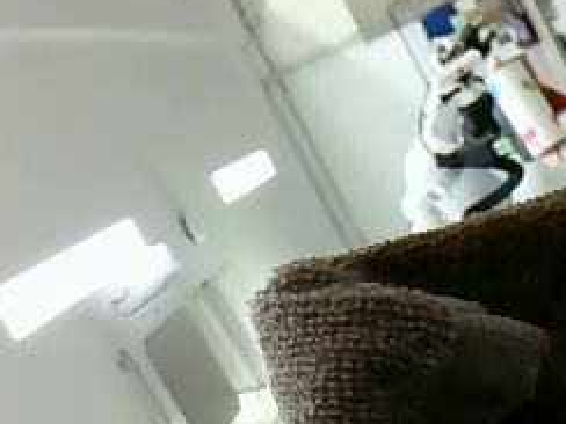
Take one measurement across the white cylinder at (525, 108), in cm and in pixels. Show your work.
Actual span ≈ 10.7 cm
Edges: (503, 66), (549, 152)
Span in pixels = √((549 - 503)² + (152 - 66)²) = 98 px
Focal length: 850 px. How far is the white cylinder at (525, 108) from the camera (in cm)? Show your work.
Distance = focal length × actual span / span in pixels = 850 × 10.7 / 98 = 92.8 cm
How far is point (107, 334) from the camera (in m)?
2.939
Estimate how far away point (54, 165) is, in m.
3.068
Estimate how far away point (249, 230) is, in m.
4.619
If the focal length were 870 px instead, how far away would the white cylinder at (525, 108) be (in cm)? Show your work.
Distance = focal length × actual span / span in pixels = 870 × 10.7 / 98 = 95.0 cm
